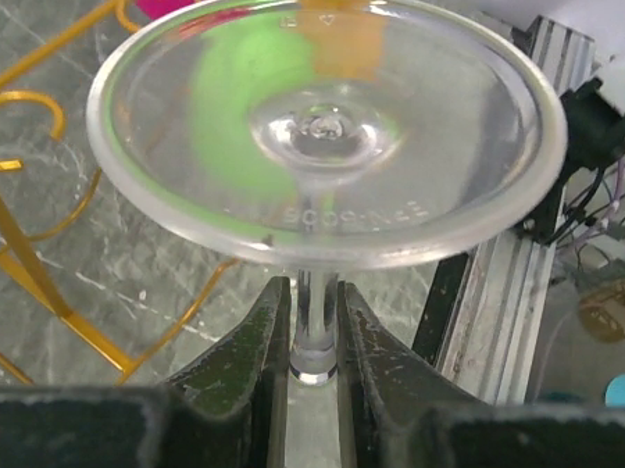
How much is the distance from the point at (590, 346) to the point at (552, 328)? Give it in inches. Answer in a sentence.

Measured point to point, the point at (590, 346) and the point at (552, 328) are 2.6in apart.

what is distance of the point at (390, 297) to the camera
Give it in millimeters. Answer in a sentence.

In camera coordinates, the point at (390, 297) has a depth of 556mm.

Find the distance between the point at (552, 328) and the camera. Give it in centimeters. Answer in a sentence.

Relative to the camera, the point at (552, 328) sits at a depth of 77.8cm.

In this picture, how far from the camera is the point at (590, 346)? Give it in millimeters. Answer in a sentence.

The point at (590, 346) lies at roughly 781mm from the camera.

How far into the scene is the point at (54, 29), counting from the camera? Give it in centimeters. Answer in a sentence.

The point at (54, 29) is at a depth of 61.2cm.

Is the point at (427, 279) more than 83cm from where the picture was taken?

No

